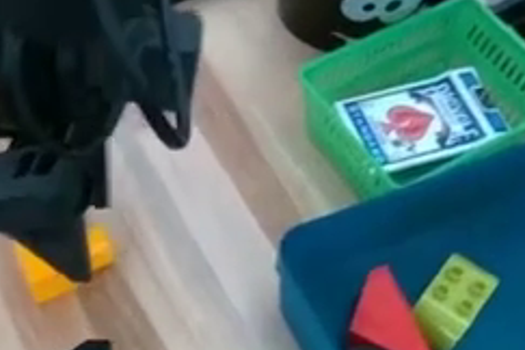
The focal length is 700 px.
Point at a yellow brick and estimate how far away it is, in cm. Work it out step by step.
Pixel: (459, 290)
Edge pixels: (428, 288), (472, 319)
Apparent size = sqrt((472 - 428)^2 + (319 - 288)^2) = 54 px
Real size ≈ 3.1 cm
Depth = focal length * real size / apparent size = 700 * 3.1 / 54 = 40.2 cm
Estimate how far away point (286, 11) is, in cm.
54.6
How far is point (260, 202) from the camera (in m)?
0.484
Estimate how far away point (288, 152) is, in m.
0.503
